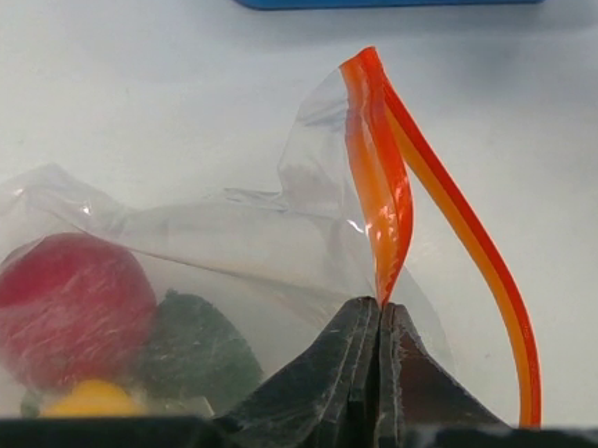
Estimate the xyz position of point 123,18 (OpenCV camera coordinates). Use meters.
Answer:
(-0.117, -0.141, 0.442)

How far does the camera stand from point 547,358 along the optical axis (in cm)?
39.7

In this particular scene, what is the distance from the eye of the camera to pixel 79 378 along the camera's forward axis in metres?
0.29

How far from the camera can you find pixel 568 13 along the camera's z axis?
0.58m

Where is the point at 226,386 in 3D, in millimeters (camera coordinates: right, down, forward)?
(-37, 85, 319)

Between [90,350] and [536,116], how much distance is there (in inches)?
15.55

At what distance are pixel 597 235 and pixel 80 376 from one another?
15.14 inches

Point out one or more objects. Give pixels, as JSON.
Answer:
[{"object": "zipper", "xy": [471, 237]}]

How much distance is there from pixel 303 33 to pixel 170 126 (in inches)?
5.36

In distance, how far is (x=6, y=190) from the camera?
0.36 m

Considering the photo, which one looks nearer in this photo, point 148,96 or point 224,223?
point 224,223

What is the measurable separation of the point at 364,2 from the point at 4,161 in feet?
0.95

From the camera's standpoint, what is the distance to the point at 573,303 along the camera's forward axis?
0.42 m

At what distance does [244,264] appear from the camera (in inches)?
14.48

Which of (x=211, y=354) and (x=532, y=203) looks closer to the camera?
(x=211, y=354)

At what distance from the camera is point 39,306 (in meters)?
0.30

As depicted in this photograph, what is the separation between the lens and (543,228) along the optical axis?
1.470ft

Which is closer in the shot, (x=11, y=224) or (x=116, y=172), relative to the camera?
(x=11, y=224)
